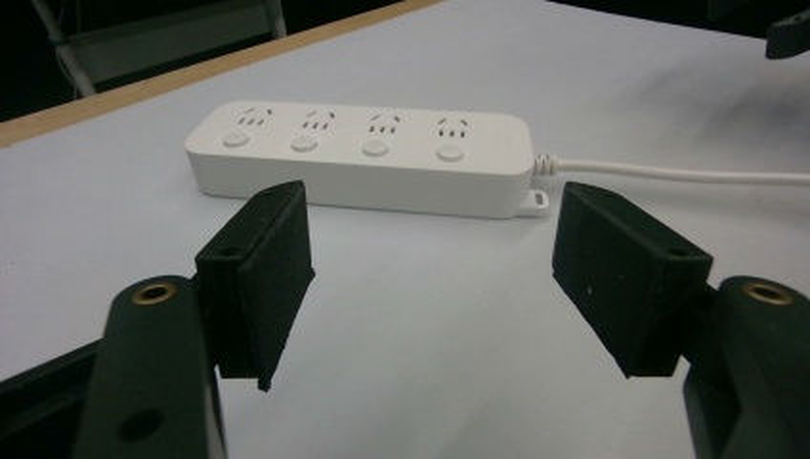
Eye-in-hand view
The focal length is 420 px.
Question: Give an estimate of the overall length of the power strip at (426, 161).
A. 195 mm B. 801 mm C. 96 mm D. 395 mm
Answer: A. 195 mm

